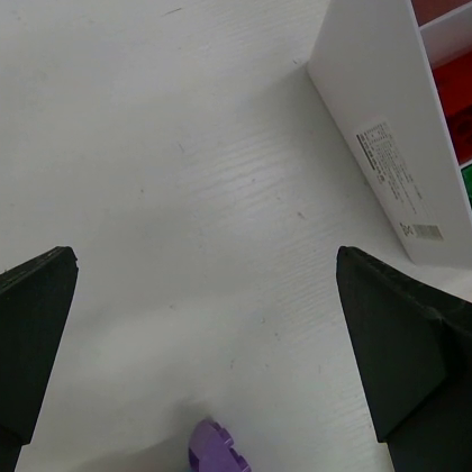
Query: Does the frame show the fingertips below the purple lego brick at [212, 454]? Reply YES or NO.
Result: NO
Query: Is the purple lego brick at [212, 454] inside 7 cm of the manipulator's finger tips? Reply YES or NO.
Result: NO
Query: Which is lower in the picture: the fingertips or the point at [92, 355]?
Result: the point at [92, 355]
